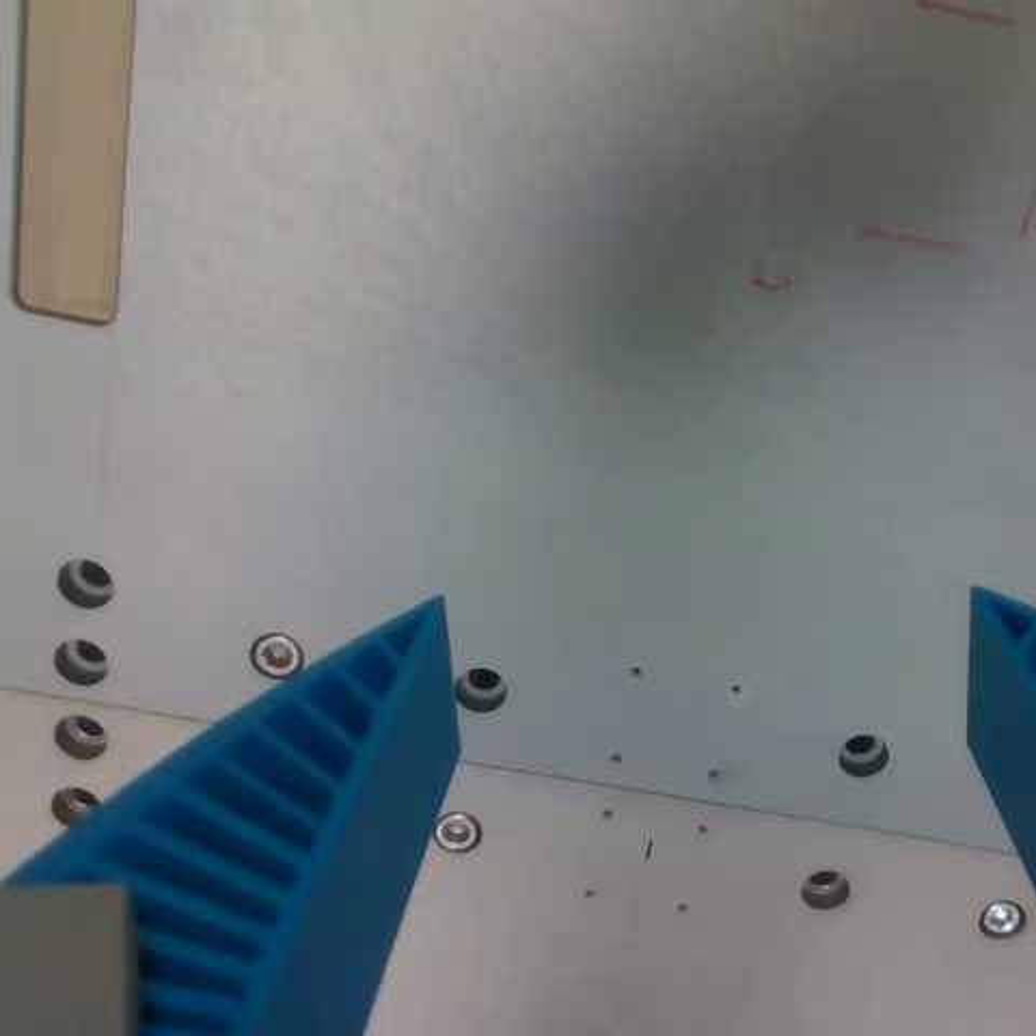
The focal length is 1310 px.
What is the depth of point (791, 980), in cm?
57.6
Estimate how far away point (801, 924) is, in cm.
56.3
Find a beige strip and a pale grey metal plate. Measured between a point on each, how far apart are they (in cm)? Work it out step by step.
Beige strip: at (72, 152), depth: about 41.0 cm
Pale grey metal plate: at (648, 324), depth: about 43.9 cm
Offset in the image plane: about 18.4 cm
Depth offset = 43.9 - 41.0 = 2.9 cm
Distance = sqrt(offset in the image plane^2 + depth offset^2) = sqrt(18.4^2 + 2.9^2) = 18.6 cm
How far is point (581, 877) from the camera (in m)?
0.547
